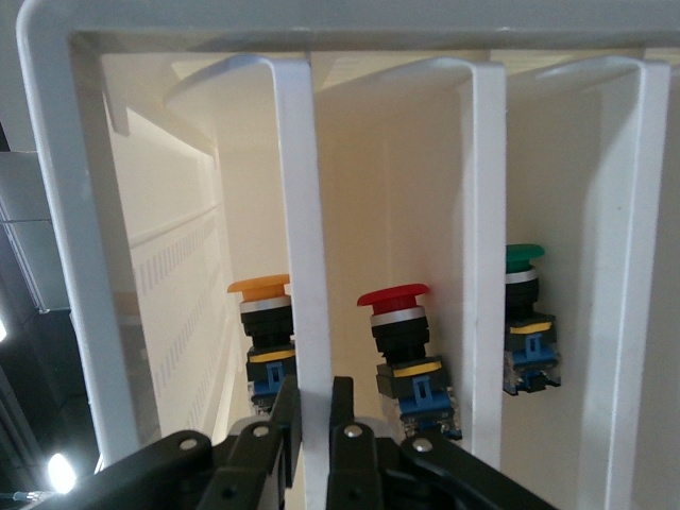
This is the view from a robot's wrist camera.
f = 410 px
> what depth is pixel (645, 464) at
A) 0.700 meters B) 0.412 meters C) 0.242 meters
C)
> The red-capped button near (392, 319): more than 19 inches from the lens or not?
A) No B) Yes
A)
